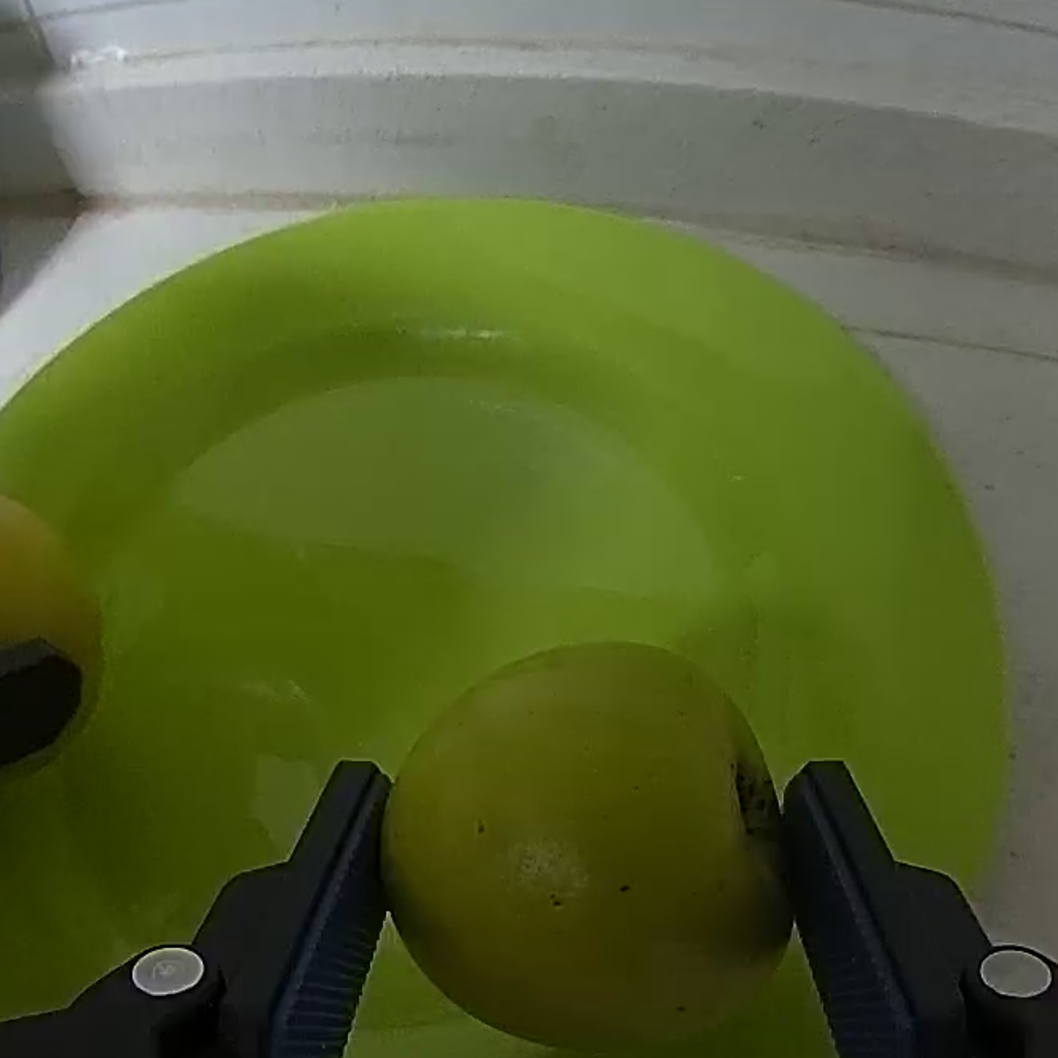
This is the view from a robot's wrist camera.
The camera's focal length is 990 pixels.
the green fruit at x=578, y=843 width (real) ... 4.4 centimeters
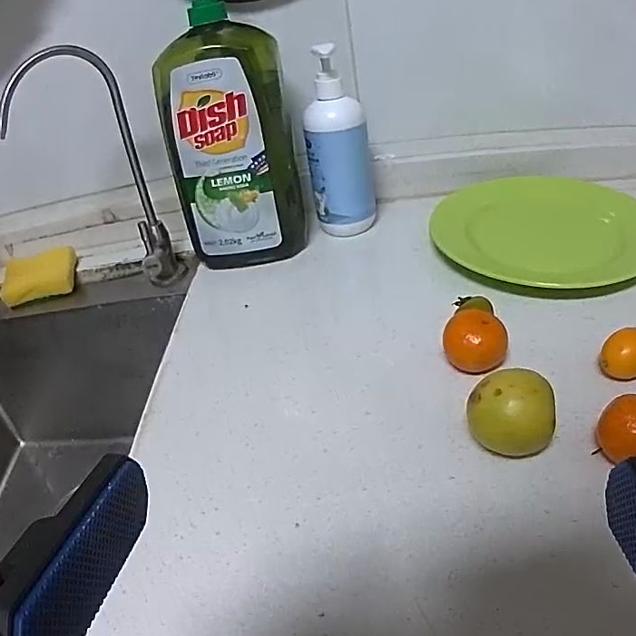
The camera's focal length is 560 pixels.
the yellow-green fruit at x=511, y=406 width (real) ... 4.8 centimeters
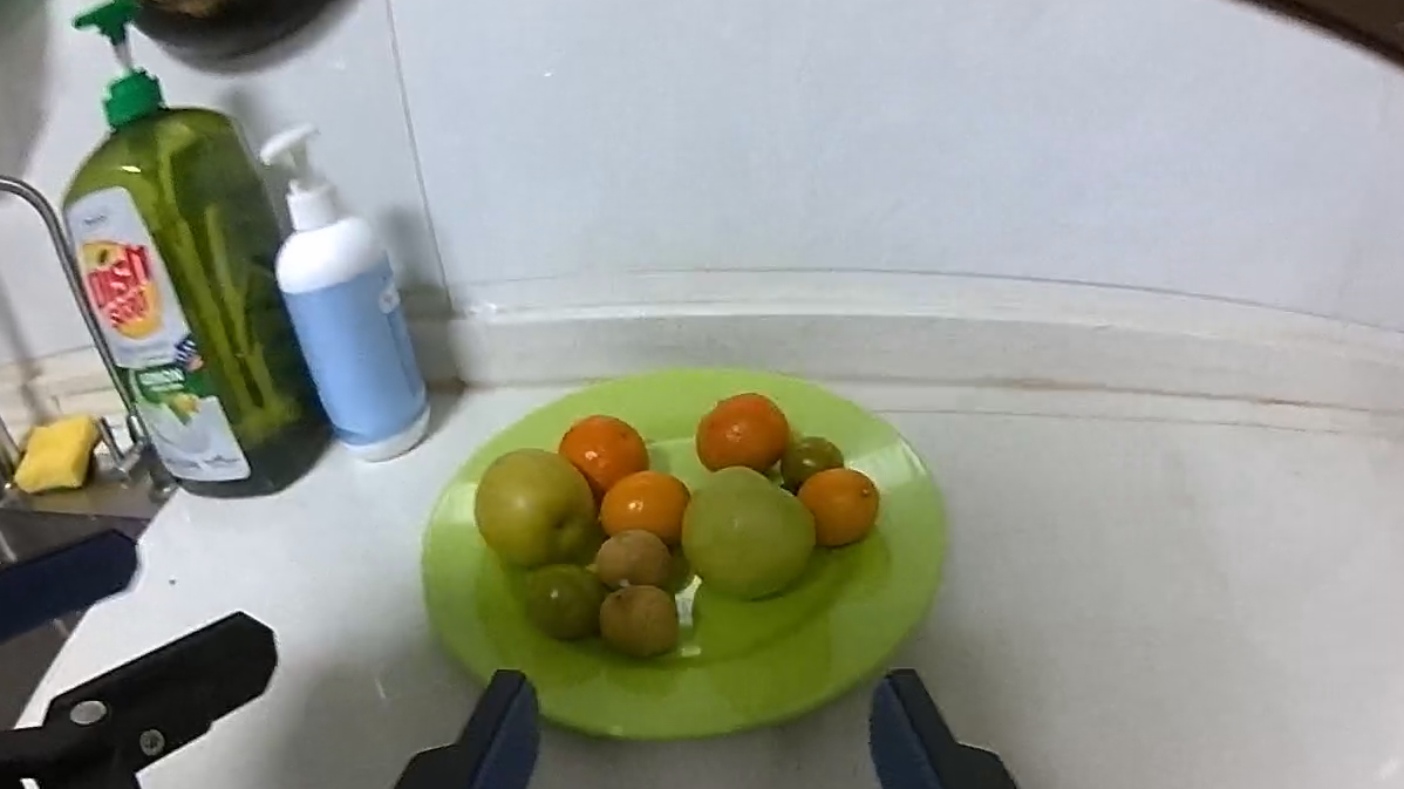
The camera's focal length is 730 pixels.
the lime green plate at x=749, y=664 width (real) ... 21.5 centimeters
